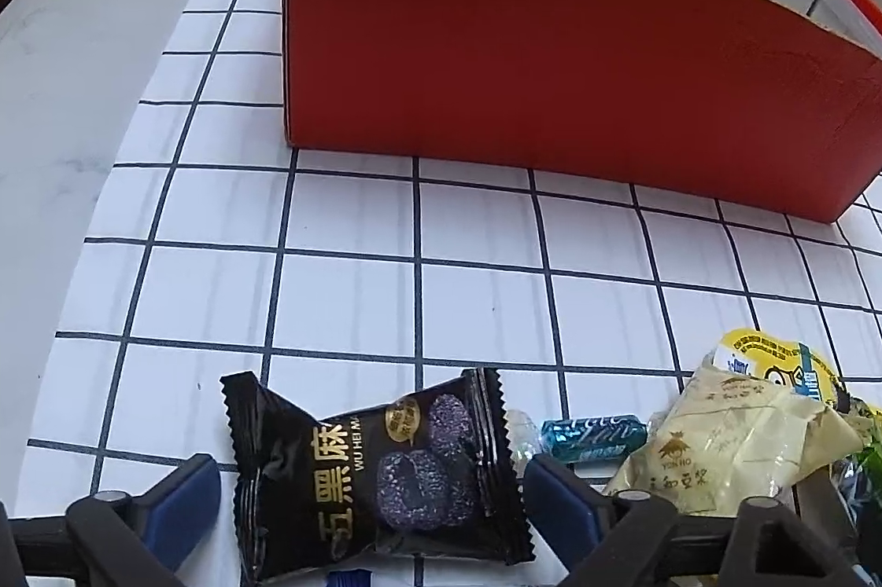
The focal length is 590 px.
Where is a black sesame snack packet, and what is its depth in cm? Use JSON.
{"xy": [411, 475], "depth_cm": 14.0}
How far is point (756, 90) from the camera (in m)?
0.173
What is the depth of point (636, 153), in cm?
21.7
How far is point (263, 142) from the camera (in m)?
0.227
